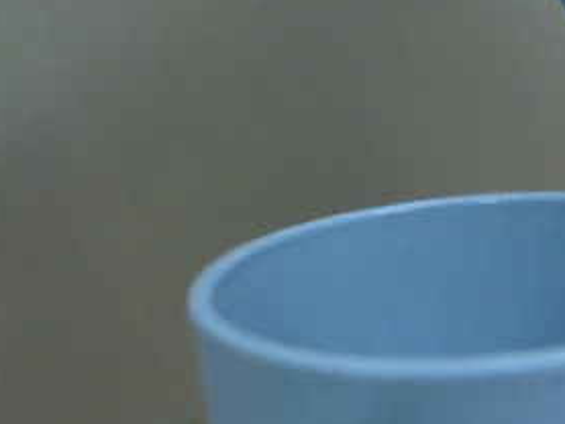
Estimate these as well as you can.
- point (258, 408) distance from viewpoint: 11 centimetres
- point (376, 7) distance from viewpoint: 26 centimetres
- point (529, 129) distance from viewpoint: 26 centimetres
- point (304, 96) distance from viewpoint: 25 centimetres
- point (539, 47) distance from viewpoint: 26 centimetres
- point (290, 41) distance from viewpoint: 25 centimetres
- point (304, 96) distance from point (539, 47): 7 centimetres
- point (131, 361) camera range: 25 centimetres
